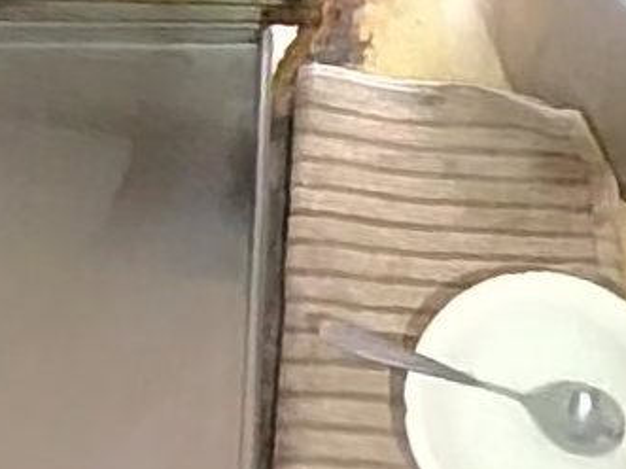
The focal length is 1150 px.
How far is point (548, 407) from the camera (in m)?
0.58
